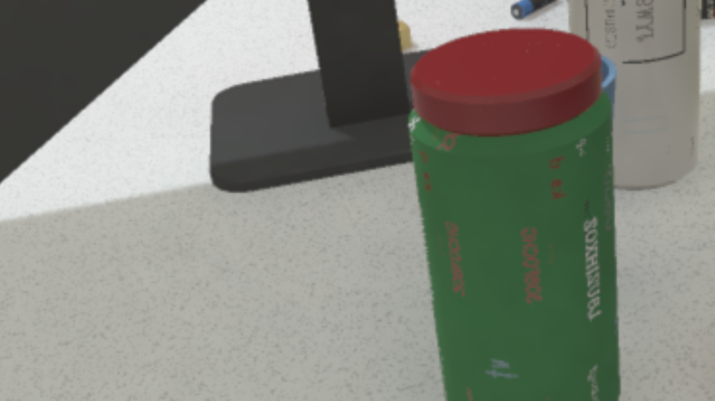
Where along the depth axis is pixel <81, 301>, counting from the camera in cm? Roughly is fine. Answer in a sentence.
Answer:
The camera is 56 cm from pixel <81, 301>.
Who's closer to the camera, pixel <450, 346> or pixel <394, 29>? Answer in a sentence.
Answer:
Pixel <450, 346> is closer to the camera.
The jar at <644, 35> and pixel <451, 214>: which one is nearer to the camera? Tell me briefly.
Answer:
Pixel <451, 214>, I think.
